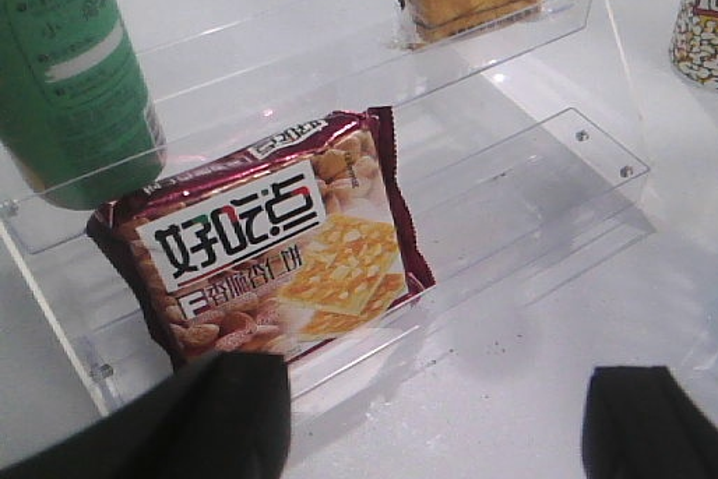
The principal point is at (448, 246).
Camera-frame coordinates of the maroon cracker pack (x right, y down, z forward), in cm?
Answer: -8.1, 0.0, 32.7
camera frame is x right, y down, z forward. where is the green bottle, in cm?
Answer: -15.1, -5.7, 28.1
